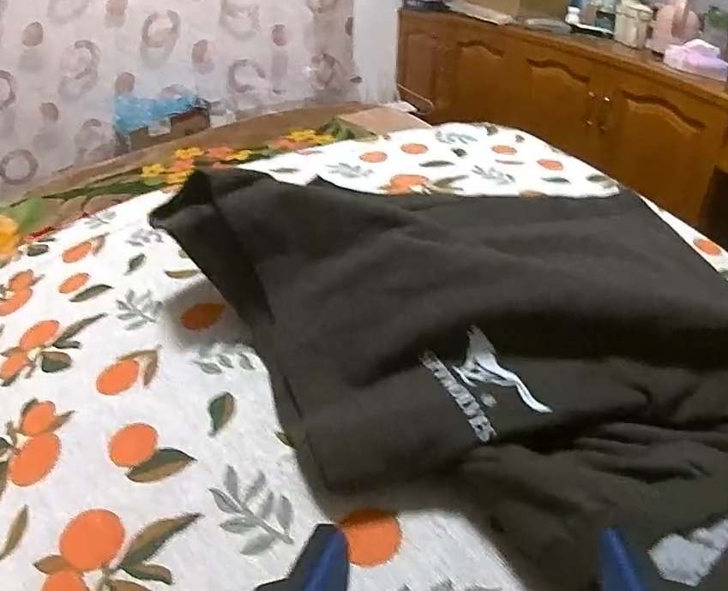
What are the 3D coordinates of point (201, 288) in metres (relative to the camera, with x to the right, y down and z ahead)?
(-0.081, -0.006, 0.257)

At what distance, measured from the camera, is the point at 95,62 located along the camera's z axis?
1621 millimetres

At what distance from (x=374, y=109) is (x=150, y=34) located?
954mm

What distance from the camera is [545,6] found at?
60.33 inches

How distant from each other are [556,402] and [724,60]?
148.3 centimetres

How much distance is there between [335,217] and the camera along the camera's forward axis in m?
0.20

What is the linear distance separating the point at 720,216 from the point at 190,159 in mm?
1315

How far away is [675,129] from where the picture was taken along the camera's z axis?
110.7 cm

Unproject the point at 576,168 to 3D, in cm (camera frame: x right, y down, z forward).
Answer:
(15.5, -10.2, 37.4)

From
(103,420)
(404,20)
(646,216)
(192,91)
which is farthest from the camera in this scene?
(404,20)

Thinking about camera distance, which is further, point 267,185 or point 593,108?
point 593,108

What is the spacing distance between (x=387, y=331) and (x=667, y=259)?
0.18 meters

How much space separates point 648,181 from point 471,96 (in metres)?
0.80

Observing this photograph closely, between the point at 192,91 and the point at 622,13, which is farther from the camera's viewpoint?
the point at 192,91

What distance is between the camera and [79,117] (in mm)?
1691

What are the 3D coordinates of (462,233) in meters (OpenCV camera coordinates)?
(0.050, -0.033, 0.271)

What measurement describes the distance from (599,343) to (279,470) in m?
0.12

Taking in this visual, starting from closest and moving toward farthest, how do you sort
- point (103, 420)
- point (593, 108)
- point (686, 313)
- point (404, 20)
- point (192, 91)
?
point (686, 313)
point (103, 420)
point (593, 108)
point (192, 91)
point (404, 20)

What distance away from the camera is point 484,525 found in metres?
0.14

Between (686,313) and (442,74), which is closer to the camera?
(686,313)

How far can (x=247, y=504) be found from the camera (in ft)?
0.52

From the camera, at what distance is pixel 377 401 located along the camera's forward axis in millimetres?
162

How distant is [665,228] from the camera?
0.29 metres
